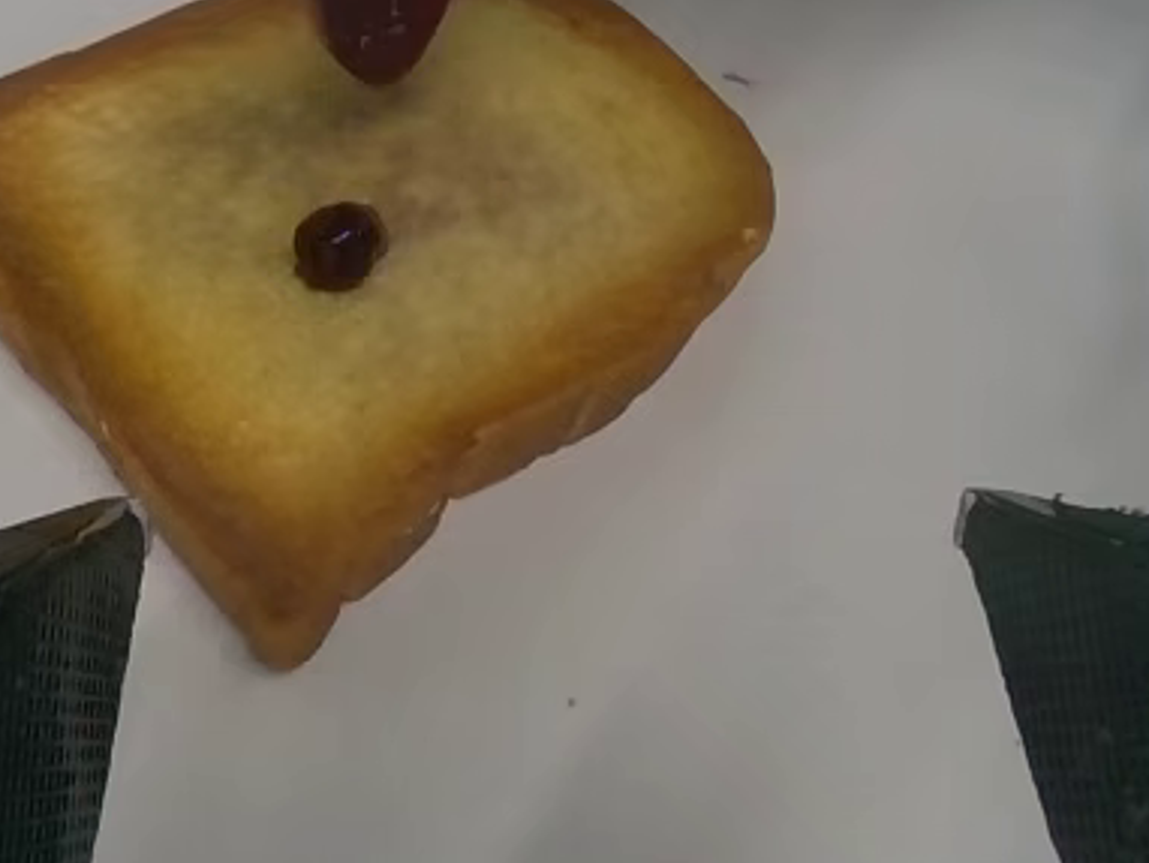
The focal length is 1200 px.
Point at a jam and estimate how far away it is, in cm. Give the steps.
Pixel: (344, 239)
Edges: (339, 202), (339, 290)
Size in the image = 290 - 202 = 88 px
Actual size ≈ 1.4 cm
Distance = focal length × actual size / size in the image = 1200 × 1.4 / 88 = 19.1 cm
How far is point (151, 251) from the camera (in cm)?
18.8
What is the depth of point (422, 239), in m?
0.20
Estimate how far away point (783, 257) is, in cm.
23.5
